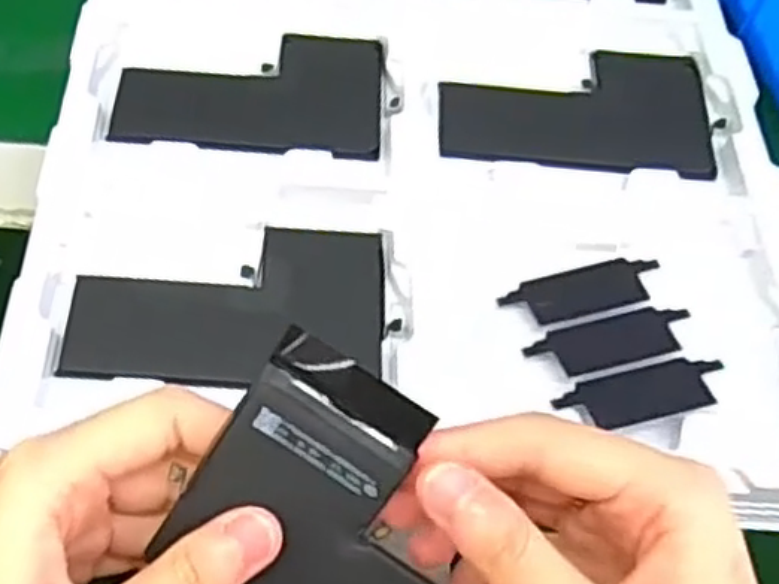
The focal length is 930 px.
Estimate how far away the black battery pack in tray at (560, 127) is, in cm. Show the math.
Edges: (439, 100), (709, 120)
True size ≈ 10.9 cm
Size in the image = sqrt((709 - 439)^2 + (120 - 100)^2) = 271 px
Distance = focal length * true size / size in the image = 930 * 10.9 / 271 = 37.4 cm
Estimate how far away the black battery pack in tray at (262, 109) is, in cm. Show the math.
Edges: (119, 82), (381, 101)
True size ≈ 10.7 cm
Size in the image = sqrt((381 - 119)^2 + (101 - 82)^2) = 263 px
Distance = focal length * true size / size in the image = 930 * 10.7 / 263 = 37.8 cm
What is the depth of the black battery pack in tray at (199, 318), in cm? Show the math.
Edges: (69, 307), (384, 307)
True size ≈ 10.9 cm
Size in the image = 384 - 69 = 315 px
Distance = focal length * true size / size in the image = 930 * 10.9 / 315 = 32.2 cm
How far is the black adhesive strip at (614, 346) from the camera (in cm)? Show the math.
Edges: (524, 356), (688, 316)
True size ≈ 5.7 cm
Size in the image = sqrt((688 - 524)^2 + (356 - 316)^2) = 169 px
Distance = focal length * true size / size in the image = 930 * 5.7 / 169 = 31.4 cm
